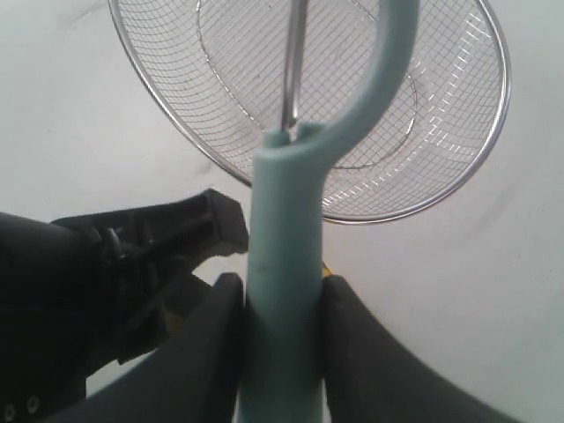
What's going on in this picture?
Seen from a wrist or hand-held camera, dark gripper fingers are around a muted teal handle with a metal part at its top, while a round silver mesh basket sits on a pale surface behind it.
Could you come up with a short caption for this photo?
A black gripper holds a blue-green handled tool near a wire mesh basket.
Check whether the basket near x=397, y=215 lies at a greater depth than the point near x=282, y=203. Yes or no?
yes
